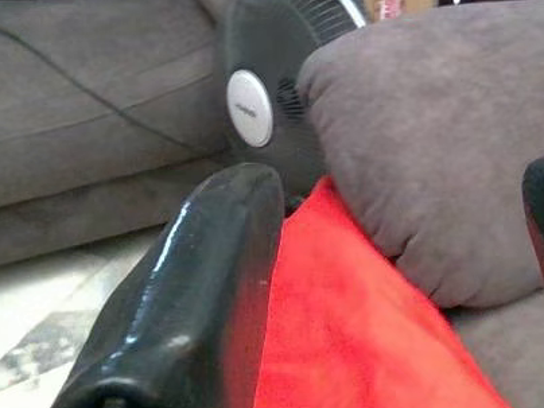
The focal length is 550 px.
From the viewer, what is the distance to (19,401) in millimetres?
870

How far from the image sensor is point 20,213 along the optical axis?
950 millimetres

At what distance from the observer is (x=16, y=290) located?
3.474ft

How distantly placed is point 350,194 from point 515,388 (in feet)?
0.58

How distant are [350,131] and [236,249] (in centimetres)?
35.6

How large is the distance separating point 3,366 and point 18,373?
0.104ft

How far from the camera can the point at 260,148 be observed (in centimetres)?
73.9

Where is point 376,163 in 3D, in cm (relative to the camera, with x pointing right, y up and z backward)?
(7.5, 3.0, -39.0)

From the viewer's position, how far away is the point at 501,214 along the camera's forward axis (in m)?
0.36

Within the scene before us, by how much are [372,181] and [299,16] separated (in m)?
0.34

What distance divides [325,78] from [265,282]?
390 mm

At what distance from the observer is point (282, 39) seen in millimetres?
680

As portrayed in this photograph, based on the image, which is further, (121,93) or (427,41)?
(121,93)

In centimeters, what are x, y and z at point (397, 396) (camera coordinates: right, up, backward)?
(7.3, -11.1, -31.1)

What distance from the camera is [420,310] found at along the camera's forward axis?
0.37 m

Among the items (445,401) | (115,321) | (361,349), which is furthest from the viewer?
(361,349)

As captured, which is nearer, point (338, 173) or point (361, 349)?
point (361, 349)

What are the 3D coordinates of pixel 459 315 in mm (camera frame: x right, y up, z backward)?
(140, -83, -397)

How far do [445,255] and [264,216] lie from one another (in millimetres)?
308

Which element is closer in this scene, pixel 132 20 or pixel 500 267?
pixel 500 267

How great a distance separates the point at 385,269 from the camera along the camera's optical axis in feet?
1.26

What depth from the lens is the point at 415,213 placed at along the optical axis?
36.9cm

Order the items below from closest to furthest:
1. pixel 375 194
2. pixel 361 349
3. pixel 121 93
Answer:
1. pixel 361 349
2. pixel 375 194
3. pixel 121 93
